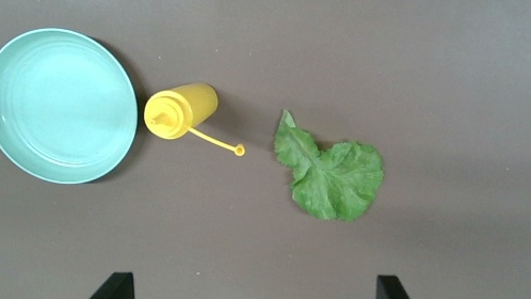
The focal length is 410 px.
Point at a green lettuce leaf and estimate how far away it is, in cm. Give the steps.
Pixel: (337, 183)
Edges: (276, 153), (375, 195)
Span in the image = √((375 − 276)² + (195 − 153)²) = 108 px
Actual span ≈ 14.3 cm
Depth = focal length × actual span ÷ span in the image = 410 × 14.3 ÷ 108 = 54.3 cm
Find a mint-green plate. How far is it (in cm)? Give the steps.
Pixel: (60, 103)
Edges: (2, 48), (118, 164)
Span in the image = √((118 − 2)² + (164 − 48)²) = 164 px
Actual span ≈ 20.0 cm
Depth = focal length × actual span ÷ span in the image = 410 × 20.0 ÷ 164 = 50.0 cm
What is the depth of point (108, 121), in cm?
54.1
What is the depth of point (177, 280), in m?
0.591
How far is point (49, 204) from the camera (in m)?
0.574
